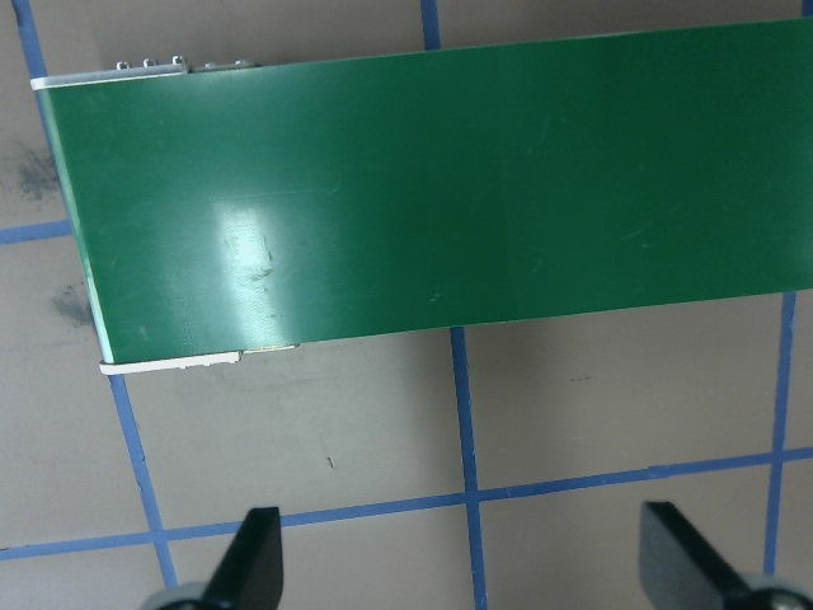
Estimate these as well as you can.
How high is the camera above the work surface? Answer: roughly 15.5 inches
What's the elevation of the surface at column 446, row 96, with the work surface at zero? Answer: roughly 2.6 inches
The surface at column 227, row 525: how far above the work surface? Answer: roughly 0.0 inches
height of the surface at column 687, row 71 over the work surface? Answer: roughly 2.5 inches
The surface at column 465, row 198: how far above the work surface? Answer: roughly 2.6 inches
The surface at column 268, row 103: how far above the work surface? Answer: roughly 2.6 inches
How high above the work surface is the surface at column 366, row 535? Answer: roughly 0.0 inches
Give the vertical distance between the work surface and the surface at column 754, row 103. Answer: roughly 2.5 inches
